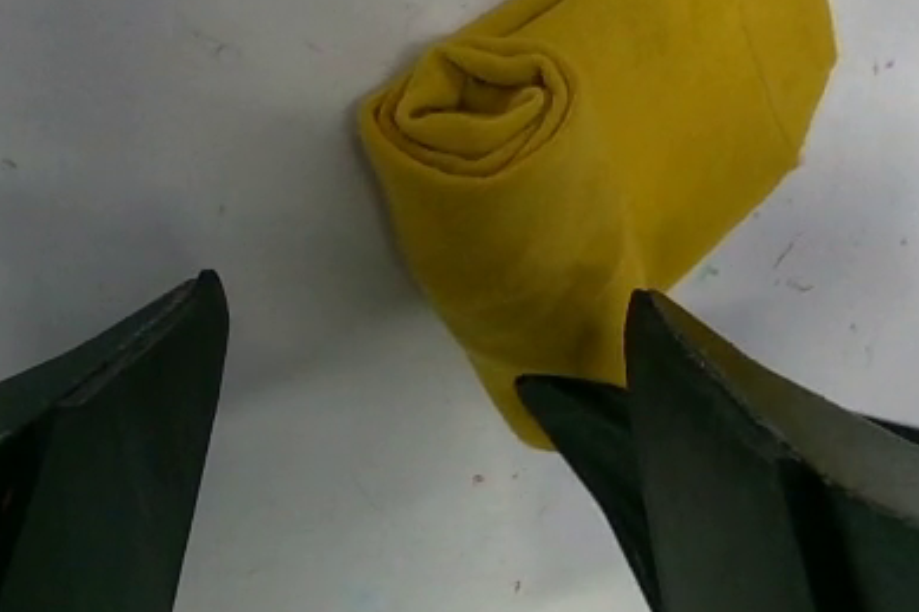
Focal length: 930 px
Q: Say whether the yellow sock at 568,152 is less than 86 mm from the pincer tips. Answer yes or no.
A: yes
